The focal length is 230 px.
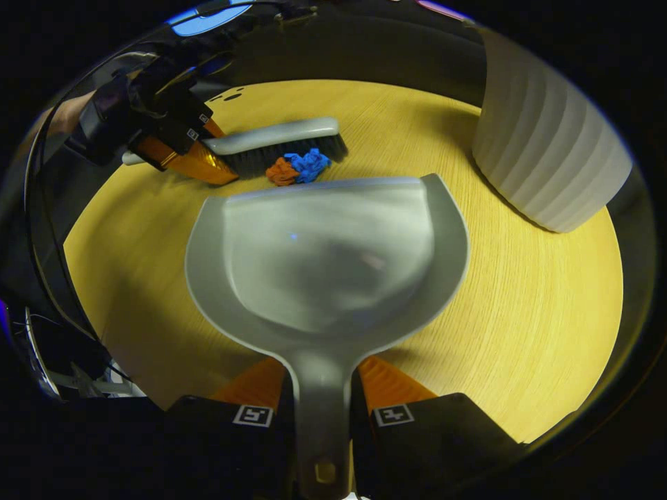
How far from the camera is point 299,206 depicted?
180mm

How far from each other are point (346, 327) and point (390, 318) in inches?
1.23

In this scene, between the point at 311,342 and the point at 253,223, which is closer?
the point at 311,342

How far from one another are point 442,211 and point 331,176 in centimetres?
11.4

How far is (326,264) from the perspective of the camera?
16.7cm

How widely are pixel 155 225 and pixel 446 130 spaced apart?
0.417m

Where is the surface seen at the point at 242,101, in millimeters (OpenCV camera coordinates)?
(-202, -392, 368)

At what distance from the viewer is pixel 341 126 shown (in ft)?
0.845

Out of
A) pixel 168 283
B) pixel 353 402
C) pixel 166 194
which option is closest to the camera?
pixel 353 402

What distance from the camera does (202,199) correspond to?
0.217m

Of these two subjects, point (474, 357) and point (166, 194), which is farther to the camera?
point (166, 194)

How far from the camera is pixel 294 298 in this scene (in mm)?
160

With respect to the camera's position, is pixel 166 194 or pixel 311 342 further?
pixel 166 194

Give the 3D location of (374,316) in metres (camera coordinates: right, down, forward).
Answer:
(0.029, 0.052, 0.147)

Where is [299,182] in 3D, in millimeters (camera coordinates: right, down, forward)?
(-32, -74, 204)

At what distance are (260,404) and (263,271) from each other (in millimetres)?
117

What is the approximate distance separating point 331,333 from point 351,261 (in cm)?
6.2

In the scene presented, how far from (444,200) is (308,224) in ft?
0.359

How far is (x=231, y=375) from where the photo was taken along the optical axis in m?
0.133

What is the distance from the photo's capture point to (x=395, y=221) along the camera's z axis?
168 millimetres

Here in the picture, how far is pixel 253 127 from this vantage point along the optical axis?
284 mm

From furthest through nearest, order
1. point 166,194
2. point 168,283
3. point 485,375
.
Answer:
point 166,194, point 168,283, point 485,375

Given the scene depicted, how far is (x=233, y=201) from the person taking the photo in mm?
181
